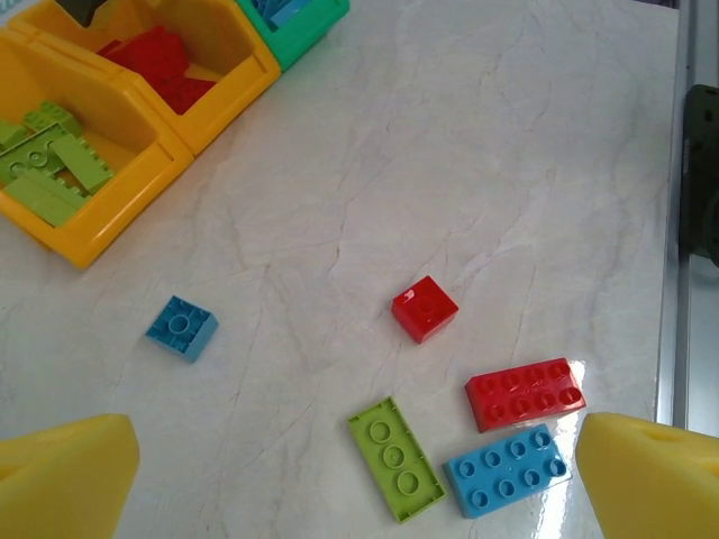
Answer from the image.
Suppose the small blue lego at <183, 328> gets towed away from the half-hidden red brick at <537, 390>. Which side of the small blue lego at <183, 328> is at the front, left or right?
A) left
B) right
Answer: A
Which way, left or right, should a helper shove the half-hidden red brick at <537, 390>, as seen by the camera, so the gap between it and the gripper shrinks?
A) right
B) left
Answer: B
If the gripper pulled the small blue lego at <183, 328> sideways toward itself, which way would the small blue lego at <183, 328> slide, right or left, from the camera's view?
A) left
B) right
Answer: B
